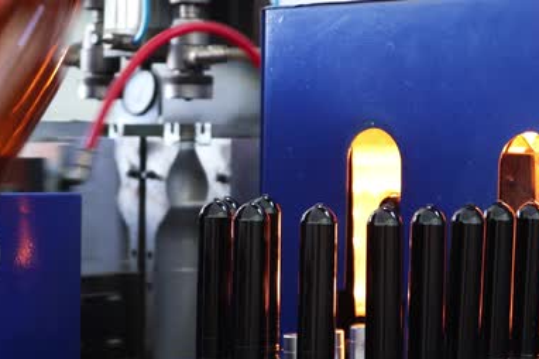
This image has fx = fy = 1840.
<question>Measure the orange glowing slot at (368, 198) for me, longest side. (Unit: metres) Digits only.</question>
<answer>0.15</answer>
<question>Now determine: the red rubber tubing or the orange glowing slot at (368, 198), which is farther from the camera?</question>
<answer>red rubber tubing</answer>
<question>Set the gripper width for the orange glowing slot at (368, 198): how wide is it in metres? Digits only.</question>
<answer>0.04</answer>
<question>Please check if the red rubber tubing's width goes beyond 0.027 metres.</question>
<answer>No</answer>
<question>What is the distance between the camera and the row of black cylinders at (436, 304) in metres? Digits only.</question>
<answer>1.30</answer>
